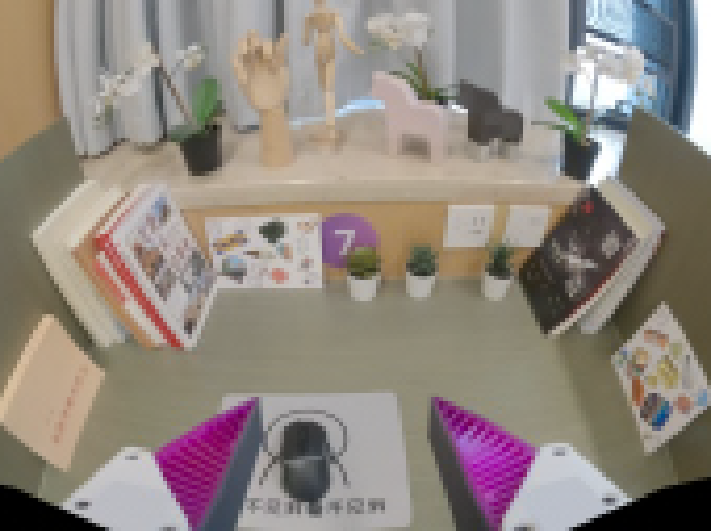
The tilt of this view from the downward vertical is 51 degrees.
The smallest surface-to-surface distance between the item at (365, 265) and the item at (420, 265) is 51 millimetres.
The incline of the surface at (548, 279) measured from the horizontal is 64 degrees.
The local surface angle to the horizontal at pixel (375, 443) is 0 degrees.
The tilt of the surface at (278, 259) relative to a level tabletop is 79 degrees.
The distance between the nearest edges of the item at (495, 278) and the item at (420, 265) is 88 millimetres.
